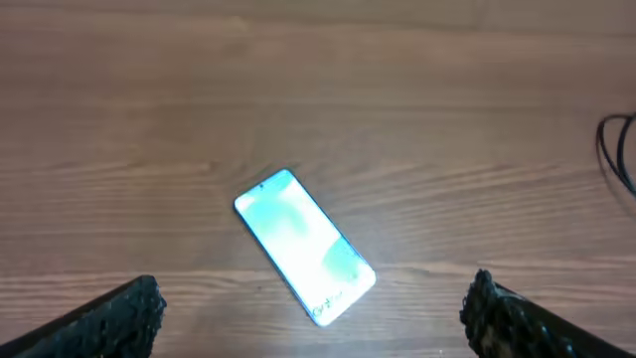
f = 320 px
Tell me the width of the phone located at (328, 273) in the real world.
A. 2.6 cm B. 7.4 cm C. 4.4 cm D. 1.5 cm

B.

What is the longest dimension of the phone located at (328, 273)?
A. 28.8 cm B. 51.9 cm C. 15.9 cm D. 93.6 cm

C.

